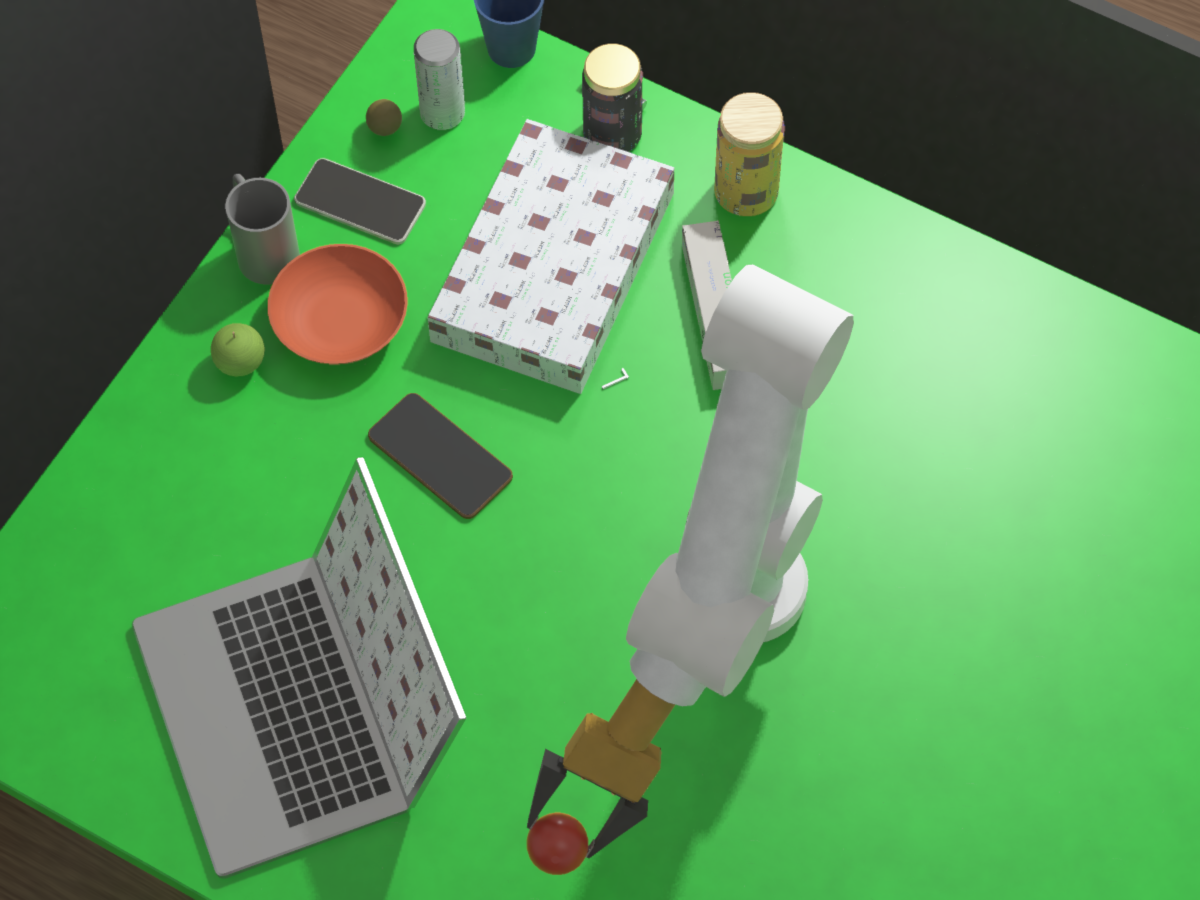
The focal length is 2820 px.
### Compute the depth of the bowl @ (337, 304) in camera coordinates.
About 3.21m

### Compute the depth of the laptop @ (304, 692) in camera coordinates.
About 2.97m

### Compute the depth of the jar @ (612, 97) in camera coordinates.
About 3.20m

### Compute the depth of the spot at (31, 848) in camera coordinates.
About 3.60m

